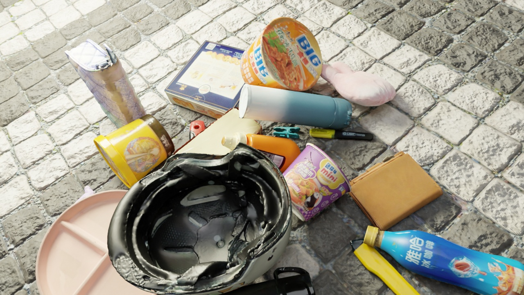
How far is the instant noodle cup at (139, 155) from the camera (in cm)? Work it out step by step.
Opposite edges: (109, 166), (161, 125)
Physical size across the view ≈ 13.1 cm
Size in the image = √((161 - 109)² + (166 - 125)²) = 66 px
Focal length ≈ 380 px
Distance from the camera = focal length × physical size / size in the image = 380 × 13.1 / 66 = 75.4 cm
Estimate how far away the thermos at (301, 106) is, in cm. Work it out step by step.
Opposite edges: (239, 100), (351, 115)
Physical size across the view ≈ 21.6 cm
Size in the image = √((351 - 239)² + (115 - 100)²) = 113 px
Distance from the camera = focal length × physical size / size in the image = 380 × 21.6 / 113 = 72.6 cm
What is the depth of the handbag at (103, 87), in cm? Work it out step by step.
Opposite edges: (82, 42), (134, 120)
Physical size across the view ≈ 19.4 cm
Size in the image = √((134 - 82)² + (120 - 42)²) = 94 px
Distance from the camera = focal length × physical size / size in the image = 380 × 19.4 / 94 = 78.4 cm
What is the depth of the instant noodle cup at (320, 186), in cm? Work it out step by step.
Opposite edges: (293, 212), (345, 175)
Physical size across the view ≈ 11.0 cm
Size in the image = √((345 - 293)² + (212 - 175)²) = 64 px
Distance from the camera = focal length × physical size / size in the image = 380 × 11.0 / 64 = 65.3 cm
